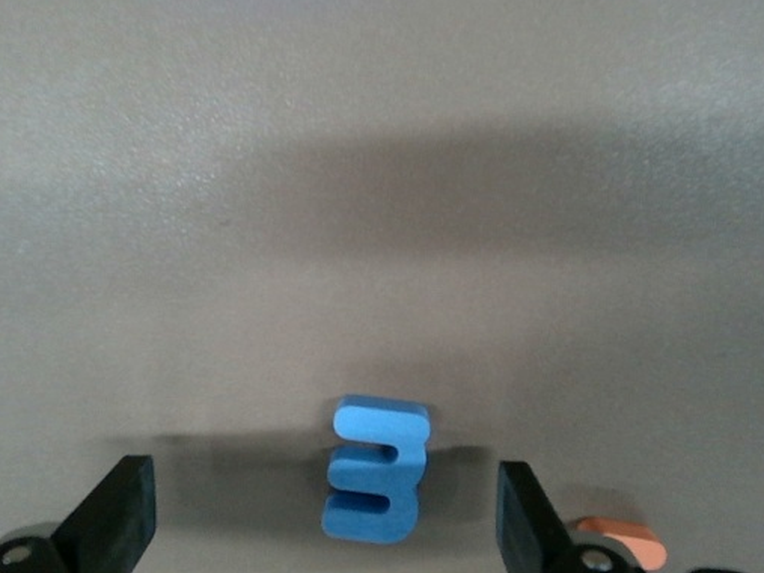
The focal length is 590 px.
[request] Tell me how wide the small chunky blue foam letter is.
[reply] 2 cm
[request] What size is the small chunky blue foam letter along its longest edge?
[reply] 4 cm
[request] Let me know the depth of the small chunky blue foam letter.
[reply] 15 cm
